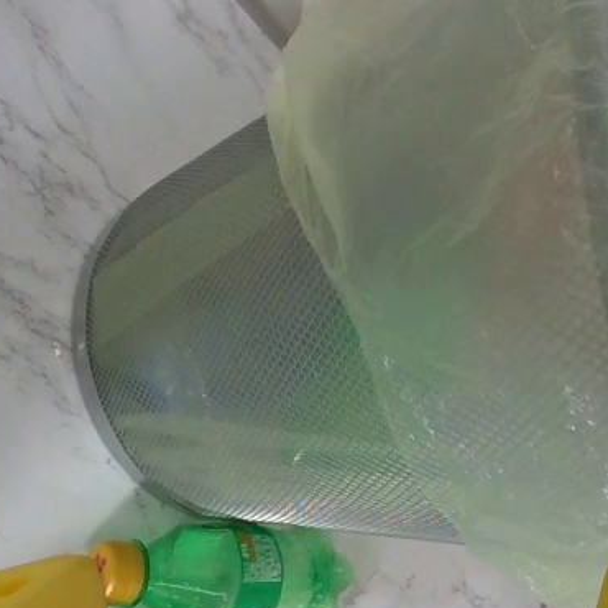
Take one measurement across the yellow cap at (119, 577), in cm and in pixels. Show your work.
Physical size: about 2.9 cm
Edge pixels: (119, 541), (119, 605)
Apparent size = 605 - 541 = 64 px
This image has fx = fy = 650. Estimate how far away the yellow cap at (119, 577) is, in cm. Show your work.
Distance = focal length * physical size / apparent size = 650 * 2.9 / 64 = 29.5 cm
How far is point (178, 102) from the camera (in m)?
0.410
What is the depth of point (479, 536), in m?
0.214
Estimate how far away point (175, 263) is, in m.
0.273
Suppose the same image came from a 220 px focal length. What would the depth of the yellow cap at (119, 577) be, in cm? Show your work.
Distance = focal length * physical size / apparent size = 220 * 2.9 / 64 = 10.0 cm
